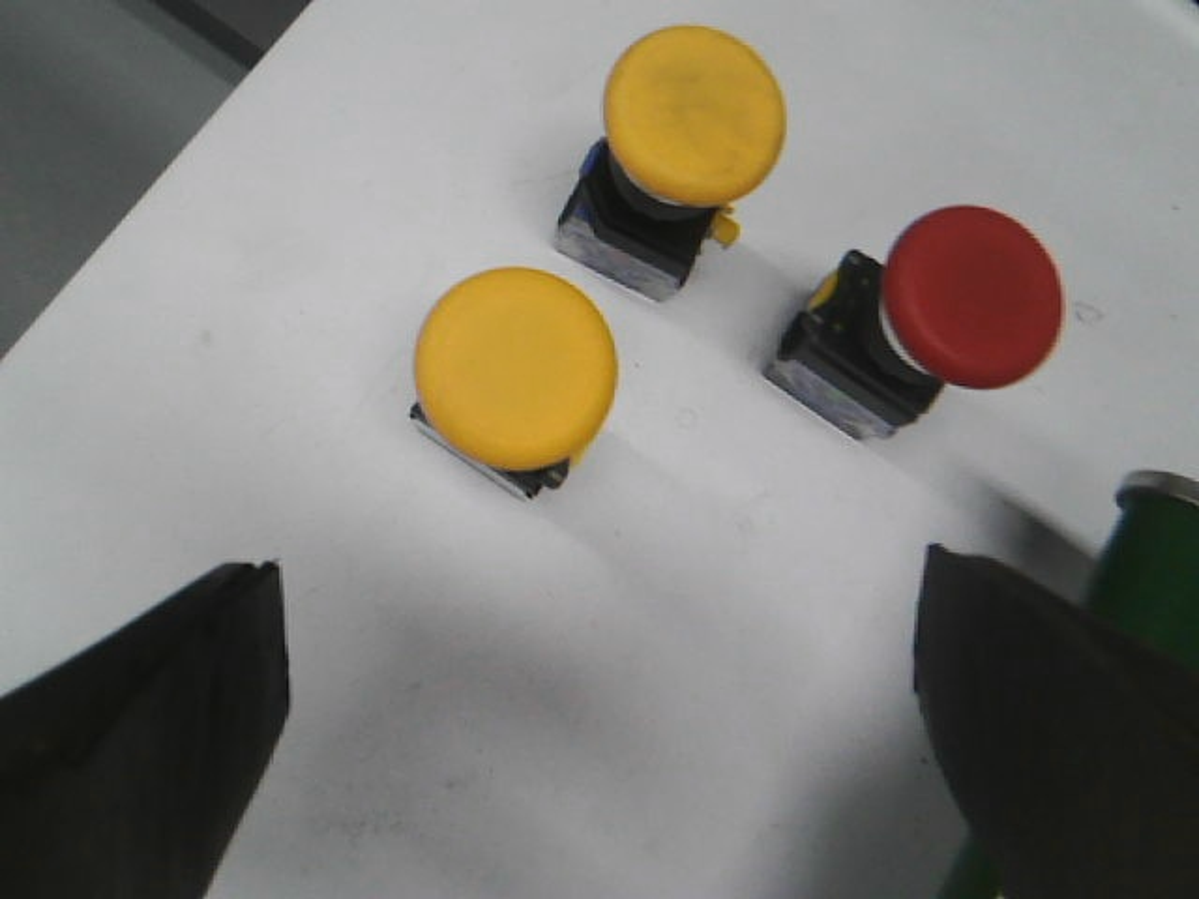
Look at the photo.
the red button seen at (971, 289) width (real): 0.038 metres.
the yellow button seen at (514, 347) breadth: 0.037 metres.
distance from the red button seen at (971, 289) to the yellow button seen at (514, 347): 0.094 metres.
